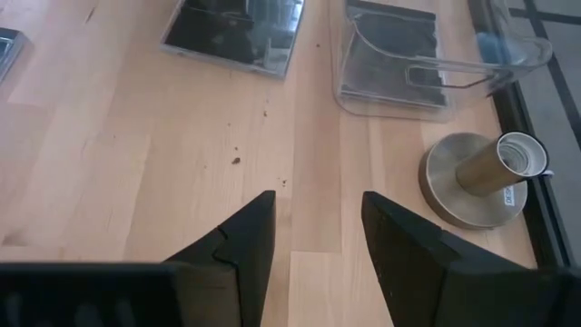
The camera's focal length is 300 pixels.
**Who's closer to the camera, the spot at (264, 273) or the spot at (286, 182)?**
spot at (264, 273)

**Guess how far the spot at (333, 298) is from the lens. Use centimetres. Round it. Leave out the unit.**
25

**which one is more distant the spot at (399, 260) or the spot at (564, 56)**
spot at (564, 56)

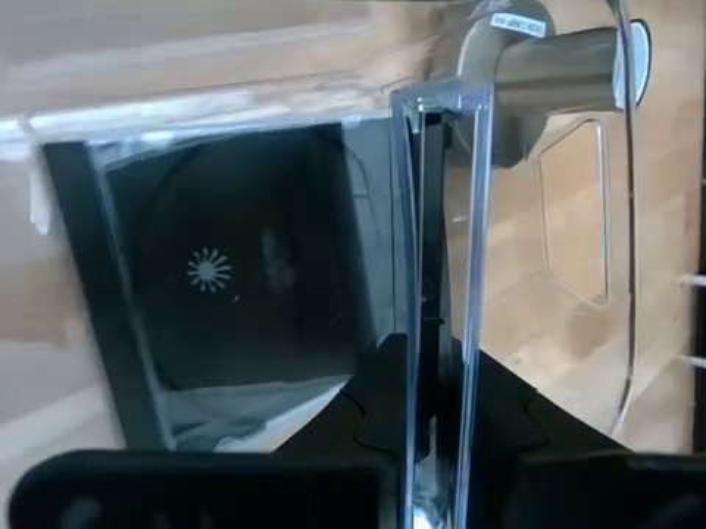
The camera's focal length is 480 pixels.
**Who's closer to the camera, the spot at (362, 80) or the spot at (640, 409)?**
spot at (362, 80)

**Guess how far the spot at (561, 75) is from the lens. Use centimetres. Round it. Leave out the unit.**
23

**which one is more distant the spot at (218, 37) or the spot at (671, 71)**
spot at (671, 71)

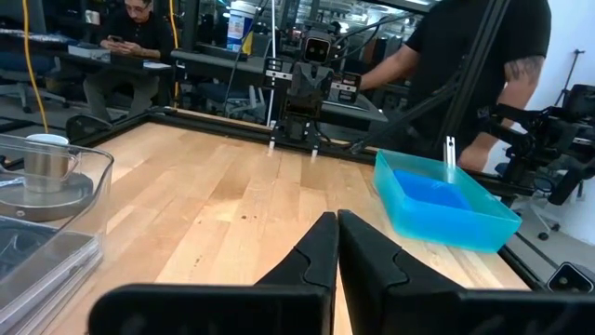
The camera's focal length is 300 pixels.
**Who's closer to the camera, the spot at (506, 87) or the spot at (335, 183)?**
spot at (335, 183)

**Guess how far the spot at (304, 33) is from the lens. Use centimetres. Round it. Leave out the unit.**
56

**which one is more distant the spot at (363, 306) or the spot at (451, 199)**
spot at (451, 199)

